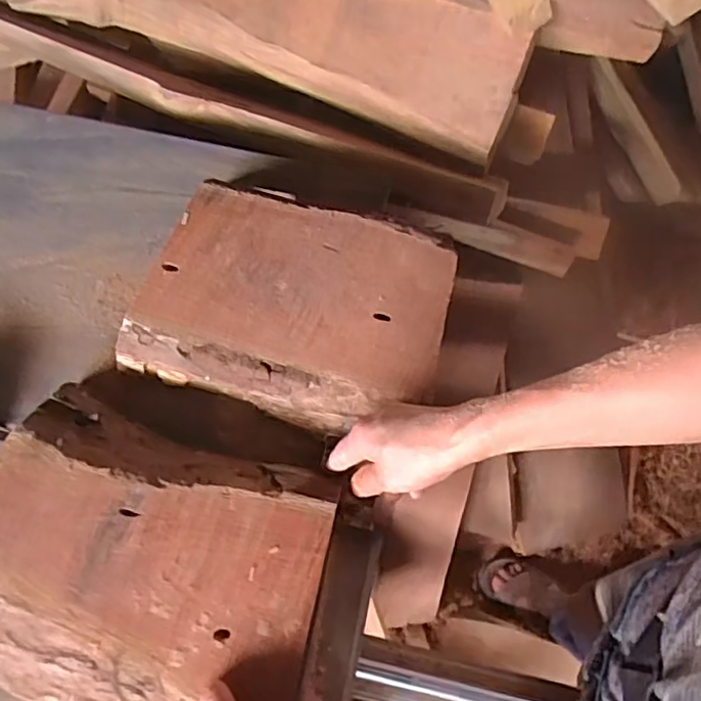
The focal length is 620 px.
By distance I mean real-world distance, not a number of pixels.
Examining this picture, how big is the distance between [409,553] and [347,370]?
61.2cm

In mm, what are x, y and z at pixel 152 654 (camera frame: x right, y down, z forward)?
(-153, 234, 487)

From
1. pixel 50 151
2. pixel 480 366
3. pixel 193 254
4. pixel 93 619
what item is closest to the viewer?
pixel 93 619

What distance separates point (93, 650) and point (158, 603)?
0.188 ft

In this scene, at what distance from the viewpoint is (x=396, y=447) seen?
19.34 inches

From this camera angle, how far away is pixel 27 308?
670 millimetres

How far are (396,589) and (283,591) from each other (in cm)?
67.0

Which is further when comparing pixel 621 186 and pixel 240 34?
pixel 621 186

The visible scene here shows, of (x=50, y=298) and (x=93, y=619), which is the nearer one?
(x=93, y=619)

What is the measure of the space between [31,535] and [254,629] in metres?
0.20

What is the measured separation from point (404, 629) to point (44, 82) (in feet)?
4.40

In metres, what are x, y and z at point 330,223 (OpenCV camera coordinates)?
(-0.022, -0.139, 0.663)

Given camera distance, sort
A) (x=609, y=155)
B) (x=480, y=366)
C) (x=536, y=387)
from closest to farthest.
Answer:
(x=536, y=387), (x=480, y=366), (x=609, y=155)

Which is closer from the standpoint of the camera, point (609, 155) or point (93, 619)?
point (93, 619)

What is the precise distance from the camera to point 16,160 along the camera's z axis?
29.94 inches

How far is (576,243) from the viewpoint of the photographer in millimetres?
938

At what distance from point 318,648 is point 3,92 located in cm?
135.1

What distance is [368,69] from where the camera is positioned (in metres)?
0.84

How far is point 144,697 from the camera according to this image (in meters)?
0.48

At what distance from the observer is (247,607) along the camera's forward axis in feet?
1.65

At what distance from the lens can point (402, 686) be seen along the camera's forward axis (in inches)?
22.70

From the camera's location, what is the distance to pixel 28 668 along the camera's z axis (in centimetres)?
50.2

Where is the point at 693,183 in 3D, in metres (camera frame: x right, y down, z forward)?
(0.901, -0.440, 1.604)
